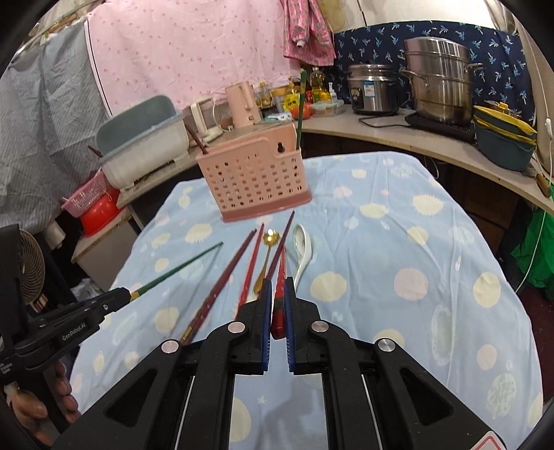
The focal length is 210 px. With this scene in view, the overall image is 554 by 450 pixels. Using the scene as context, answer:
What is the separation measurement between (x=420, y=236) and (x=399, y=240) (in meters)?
0.03

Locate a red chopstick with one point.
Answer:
[281, 272]

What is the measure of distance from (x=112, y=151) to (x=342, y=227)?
816mm

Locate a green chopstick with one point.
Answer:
[301,103]

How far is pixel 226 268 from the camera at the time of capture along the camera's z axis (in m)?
0.32

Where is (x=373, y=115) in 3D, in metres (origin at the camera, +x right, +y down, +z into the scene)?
(0.445, -0.552, 0.825)

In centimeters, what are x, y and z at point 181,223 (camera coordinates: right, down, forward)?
(-23.0, -2.4, 47.3)

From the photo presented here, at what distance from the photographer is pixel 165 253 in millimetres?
394

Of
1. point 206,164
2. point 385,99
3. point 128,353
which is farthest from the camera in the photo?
point 385,99

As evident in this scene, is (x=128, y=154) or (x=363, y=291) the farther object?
(x=128, y=154)

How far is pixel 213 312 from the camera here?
0.26m

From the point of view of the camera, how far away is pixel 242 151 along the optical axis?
33.9cm

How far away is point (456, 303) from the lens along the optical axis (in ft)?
0.57

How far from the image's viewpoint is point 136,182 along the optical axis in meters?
0.73

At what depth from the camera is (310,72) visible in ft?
3.36

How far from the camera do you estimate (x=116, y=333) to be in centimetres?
25.2

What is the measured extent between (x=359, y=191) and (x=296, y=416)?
385 millimetres

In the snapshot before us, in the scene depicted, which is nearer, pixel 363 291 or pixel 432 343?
pixel 432 343

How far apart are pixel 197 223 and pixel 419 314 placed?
0.44m
